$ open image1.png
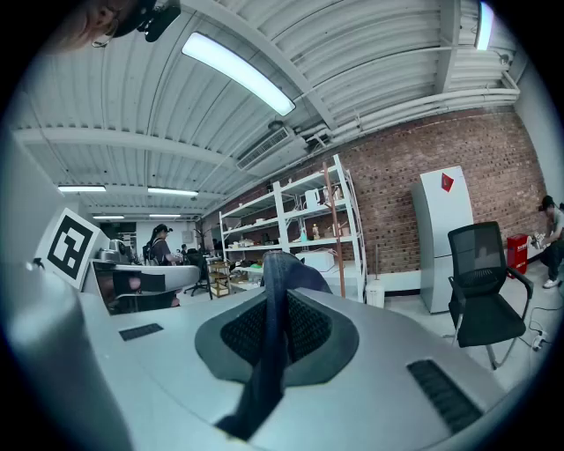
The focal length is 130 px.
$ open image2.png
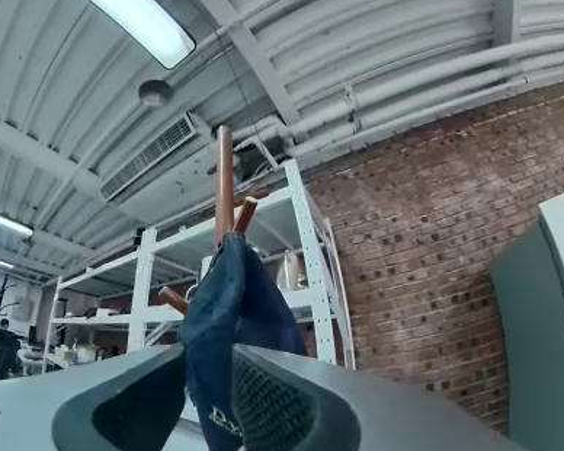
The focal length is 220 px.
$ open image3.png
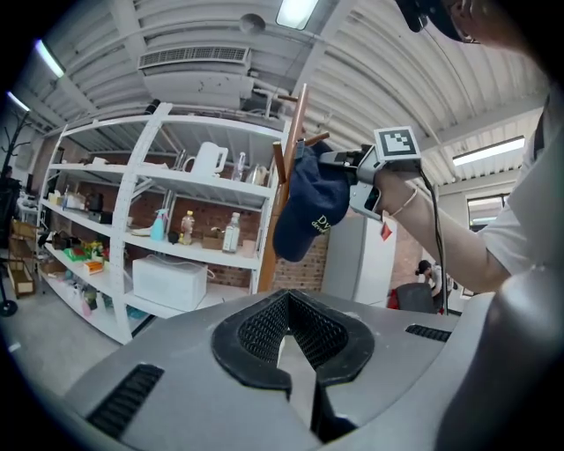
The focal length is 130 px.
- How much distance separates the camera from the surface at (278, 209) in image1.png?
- I'd estimate 6.5 ft.
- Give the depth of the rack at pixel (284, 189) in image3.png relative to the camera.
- Maybe 1.0 ft.
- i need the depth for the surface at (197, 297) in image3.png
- Maybe 2.3 ft.
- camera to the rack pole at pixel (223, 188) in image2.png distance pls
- Somewhere near 1.3 ft.
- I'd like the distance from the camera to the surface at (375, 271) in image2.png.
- About 4.2 ft.
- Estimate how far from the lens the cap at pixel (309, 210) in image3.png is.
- It's about 0.7 ft away.
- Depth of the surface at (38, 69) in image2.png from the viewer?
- 2.4 ft.
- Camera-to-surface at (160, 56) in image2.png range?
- That's 2.6 ft.
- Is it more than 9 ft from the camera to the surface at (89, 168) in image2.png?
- nope
